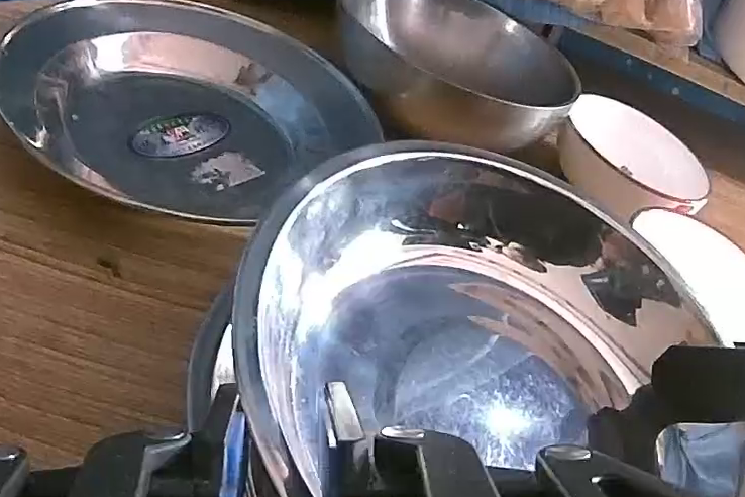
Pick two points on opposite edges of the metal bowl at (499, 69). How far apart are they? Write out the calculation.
Actual span ≈ 10.8 cm
Opposite edges: (339, 15), (556, 123)
Span in the image = √((556 − 339)² + (123 − 15)²) = 242 px
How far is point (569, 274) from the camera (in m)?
0.21
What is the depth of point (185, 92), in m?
0.33
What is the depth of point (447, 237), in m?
0.20
